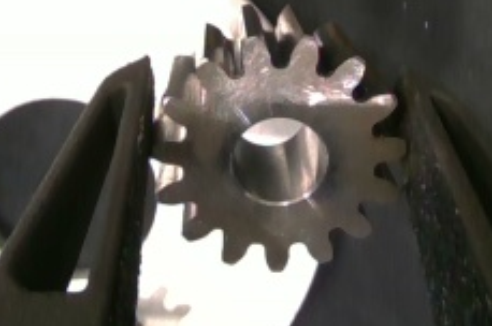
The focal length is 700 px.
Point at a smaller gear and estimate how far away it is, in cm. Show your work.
Location: (277, 161)
Endpoints: (172, 77), (359, 207)
Apparent span = sqrt((359 - 172)^2 + (207 - 77)^2) = 228 px
True span: about 3.7 cm
Depth = focal length * true span / apparent span = 700 * 3.7 / 228 = 11.4 cm
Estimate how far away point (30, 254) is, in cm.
8.2
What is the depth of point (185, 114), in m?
0.111
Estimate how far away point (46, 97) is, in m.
0.179
